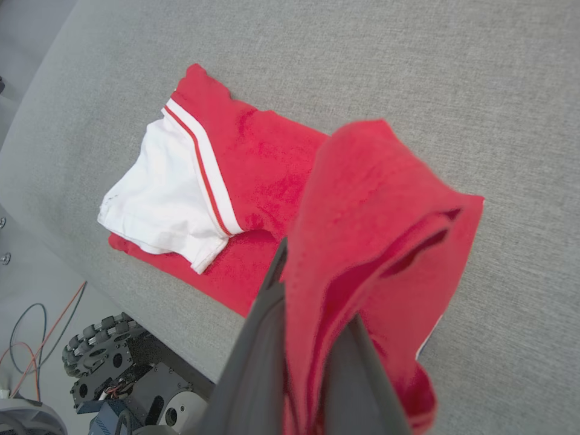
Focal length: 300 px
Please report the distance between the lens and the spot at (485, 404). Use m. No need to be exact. That's 0.16 m.
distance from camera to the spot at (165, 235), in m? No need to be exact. The spot at (165, 235) sits about 0.24 m away.
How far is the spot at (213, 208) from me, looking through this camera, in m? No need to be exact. It's roughly 0.22 m from the lens.
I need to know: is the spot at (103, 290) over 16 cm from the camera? yes
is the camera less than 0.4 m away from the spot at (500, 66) yes
